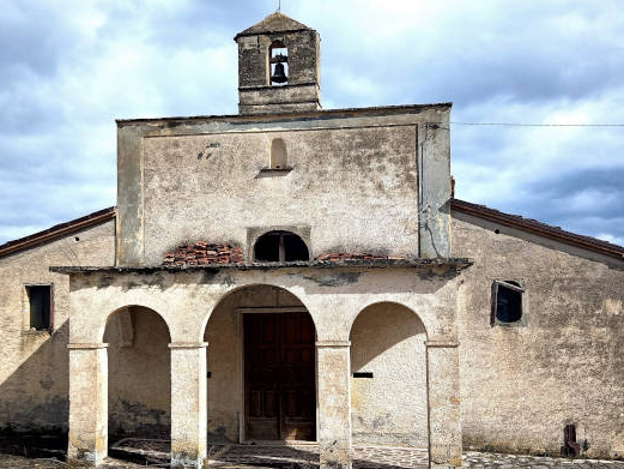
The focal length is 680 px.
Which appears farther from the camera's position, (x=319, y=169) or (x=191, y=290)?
(x=319, y=169)

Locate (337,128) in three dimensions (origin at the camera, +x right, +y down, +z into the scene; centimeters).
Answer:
(50, -211, 1365)

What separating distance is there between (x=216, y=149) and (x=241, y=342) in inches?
157

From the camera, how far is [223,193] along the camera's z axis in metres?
13.7

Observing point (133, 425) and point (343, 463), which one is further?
point (133, 425)

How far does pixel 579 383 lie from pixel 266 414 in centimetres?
605

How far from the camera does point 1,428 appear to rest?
46.9 feet

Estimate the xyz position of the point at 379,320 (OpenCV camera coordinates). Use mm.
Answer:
(1308, 1685, 13158)

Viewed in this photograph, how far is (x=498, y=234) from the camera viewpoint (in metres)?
13.0

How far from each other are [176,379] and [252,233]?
3526 millimetres

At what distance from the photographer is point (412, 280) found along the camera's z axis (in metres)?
10.8

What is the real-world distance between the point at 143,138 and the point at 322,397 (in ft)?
22.5

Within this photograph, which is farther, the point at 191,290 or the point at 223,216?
the point at 223,216

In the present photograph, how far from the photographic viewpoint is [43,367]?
46.7ft

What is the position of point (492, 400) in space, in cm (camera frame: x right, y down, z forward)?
(339, 310, 1261)

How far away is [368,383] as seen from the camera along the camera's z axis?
42.9 feet

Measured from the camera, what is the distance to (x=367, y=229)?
43.4 ft

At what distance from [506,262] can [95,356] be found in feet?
25.3

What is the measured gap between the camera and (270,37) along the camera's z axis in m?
14.9

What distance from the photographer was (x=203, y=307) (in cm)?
1135

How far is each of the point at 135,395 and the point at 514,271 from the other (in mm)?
8015
